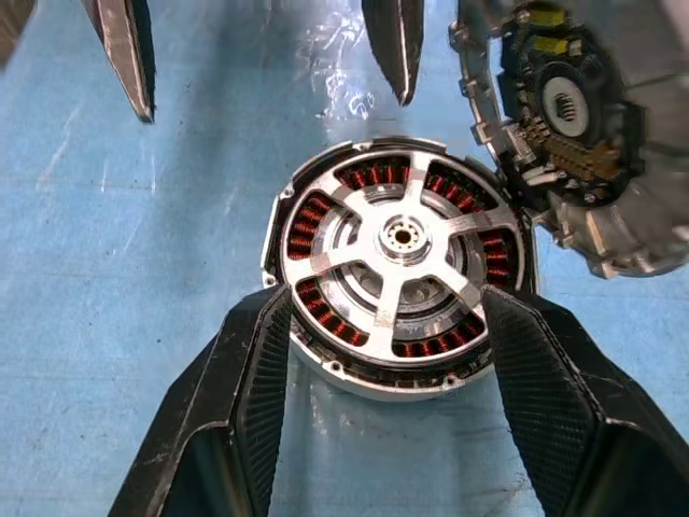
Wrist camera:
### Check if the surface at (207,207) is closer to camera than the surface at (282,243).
no

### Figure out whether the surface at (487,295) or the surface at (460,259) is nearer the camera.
the surface at (487,295)

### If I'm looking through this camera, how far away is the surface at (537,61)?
0.103 m

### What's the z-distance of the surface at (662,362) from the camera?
0.162 m

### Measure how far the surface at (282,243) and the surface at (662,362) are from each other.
0.151 m

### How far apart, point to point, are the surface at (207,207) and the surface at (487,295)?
0.119 m

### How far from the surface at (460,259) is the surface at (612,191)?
0.050 m

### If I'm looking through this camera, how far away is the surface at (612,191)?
0.100 m

